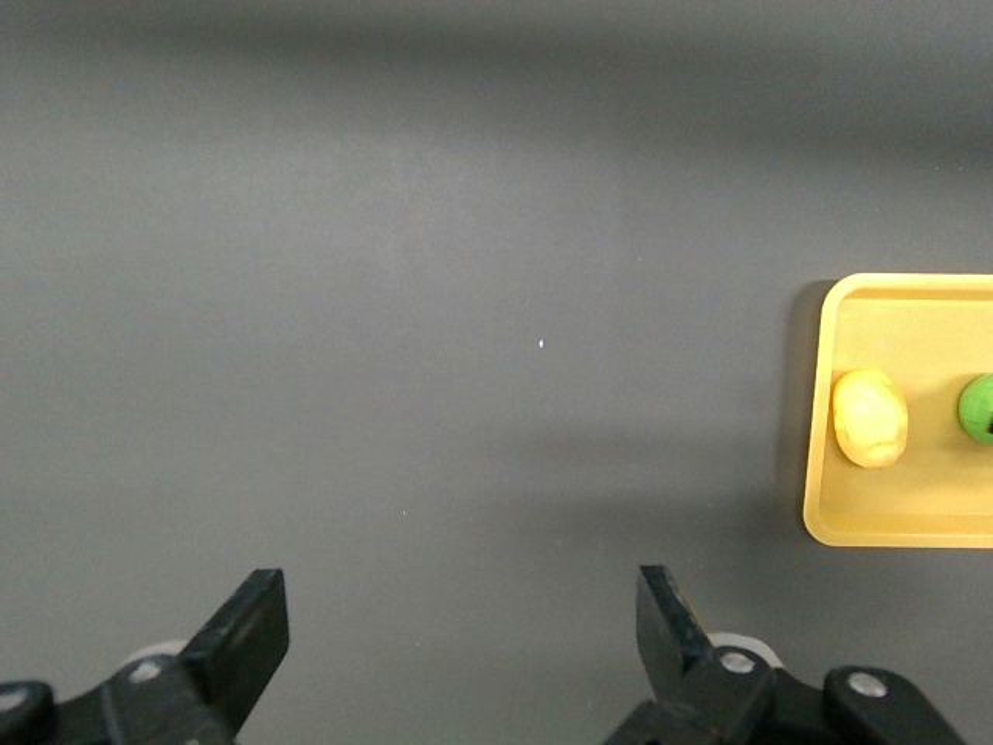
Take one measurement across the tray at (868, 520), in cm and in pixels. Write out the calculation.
Physical size ≈ 26.6 cm
Edges: (896, 547), (899, 274)
Size in pixels = √((899 - 896)² + (547 - 274)²) = 273 px
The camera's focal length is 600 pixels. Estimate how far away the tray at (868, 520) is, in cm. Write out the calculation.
Distance from the camera = focal length · physical size / size in pixels = 600 · 26.6 / 273 = 58.5 cm
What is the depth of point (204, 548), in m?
0.620
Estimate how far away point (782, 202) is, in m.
0.562
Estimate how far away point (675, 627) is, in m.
0.119
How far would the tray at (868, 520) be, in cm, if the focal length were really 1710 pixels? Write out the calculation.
Distance from the camera = focal length · physical size / size in pixels = 1710 · 26.6 / 273 = 166.6 cm
